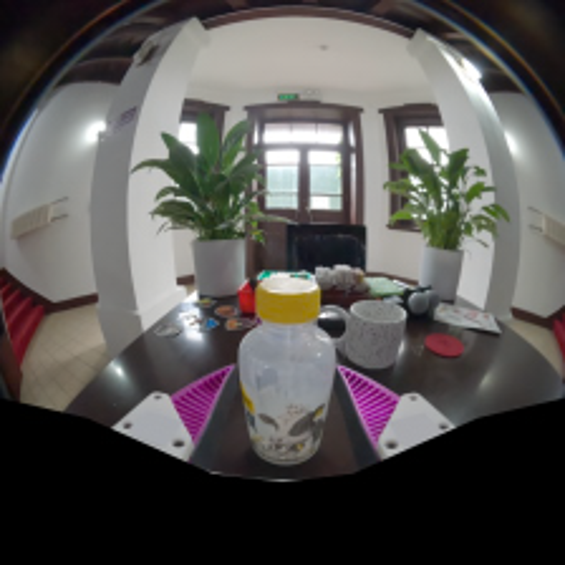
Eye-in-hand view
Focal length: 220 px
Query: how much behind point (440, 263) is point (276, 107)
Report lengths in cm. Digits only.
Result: 215.8
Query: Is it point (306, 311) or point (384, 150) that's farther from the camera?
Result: point (384, 150)
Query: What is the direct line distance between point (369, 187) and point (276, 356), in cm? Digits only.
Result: 347.6
